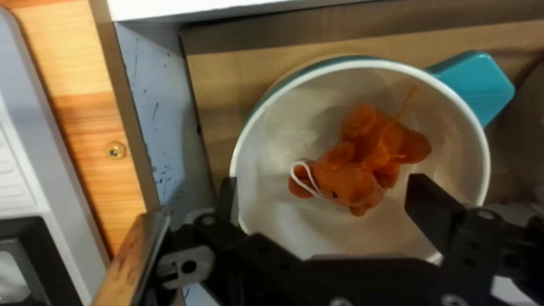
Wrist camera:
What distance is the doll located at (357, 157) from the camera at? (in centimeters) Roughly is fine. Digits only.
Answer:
18
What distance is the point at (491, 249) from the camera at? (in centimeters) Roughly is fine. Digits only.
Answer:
9
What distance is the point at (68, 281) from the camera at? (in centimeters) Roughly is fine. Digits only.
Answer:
13
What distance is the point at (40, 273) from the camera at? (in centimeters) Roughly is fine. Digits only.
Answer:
12
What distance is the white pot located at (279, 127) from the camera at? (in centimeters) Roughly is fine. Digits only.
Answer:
20
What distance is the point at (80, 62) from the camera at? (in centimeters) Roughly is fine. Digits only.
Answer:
12
